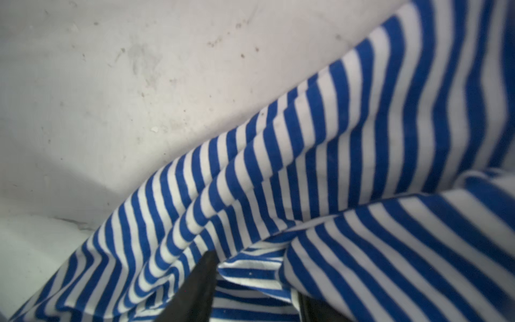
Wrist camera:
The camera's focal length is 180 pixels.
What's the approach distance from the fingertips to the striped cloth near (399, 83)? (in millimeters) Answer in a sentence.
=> The fingertips would come level with the striped cloth near (399, 83) after a forward move of 12 mm.
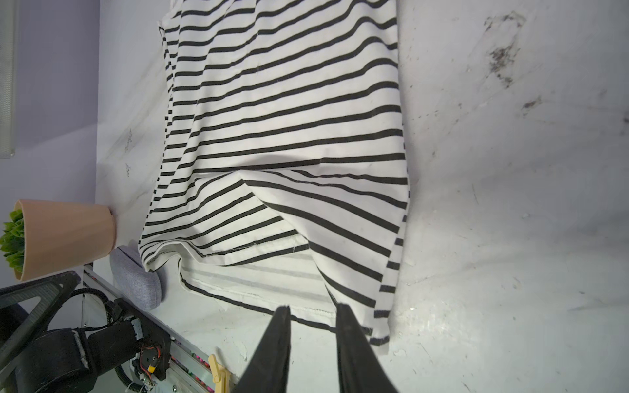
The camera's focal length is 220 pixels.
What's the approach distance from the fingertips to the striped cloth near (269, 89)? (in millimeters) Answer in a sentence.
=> The fingertips would come level with the striped cloth near (269, 89) after a forward move of 217 mm.
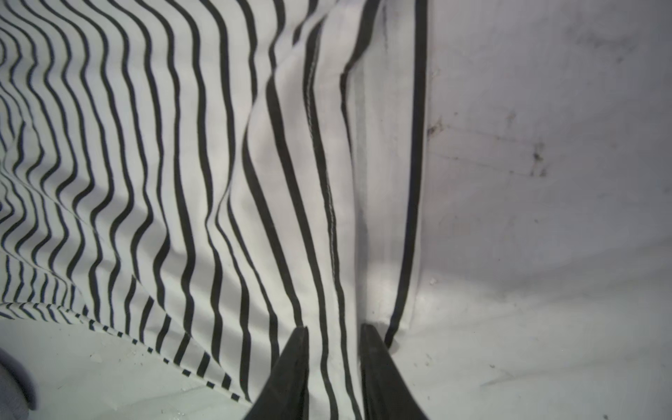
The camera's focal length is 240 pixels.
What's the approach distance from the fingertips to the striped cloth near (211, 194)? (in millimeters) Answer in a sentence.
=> The fingertips would come level with the striped cloth near (211, 194) after a forward move of 76 mm.
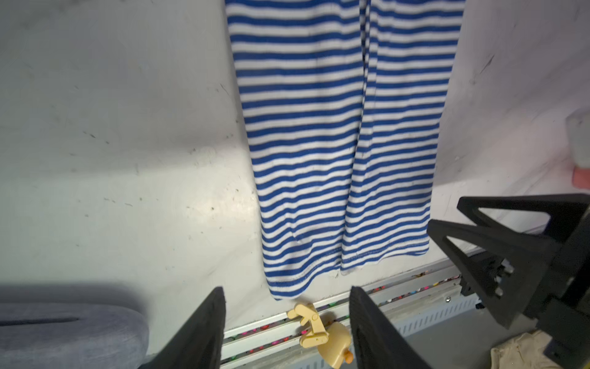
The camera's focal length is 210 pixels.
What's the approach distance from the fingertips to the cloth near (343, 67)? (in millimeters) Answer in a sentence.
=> The fingertips would come level with the cloth near (343, 67) after a forward move of 115 mm.
